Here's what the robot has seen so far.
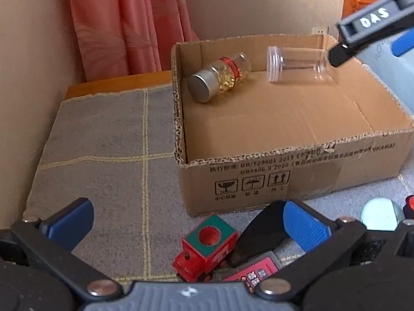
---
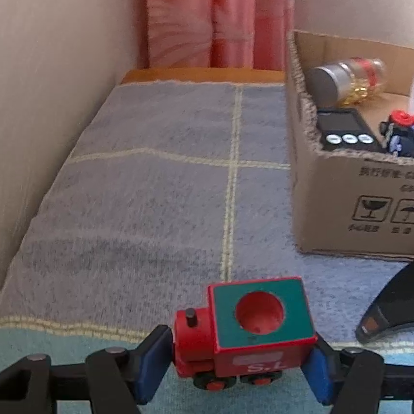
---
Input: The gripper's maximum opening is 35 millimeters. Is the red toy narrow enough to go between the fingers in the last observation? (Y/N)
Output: N.
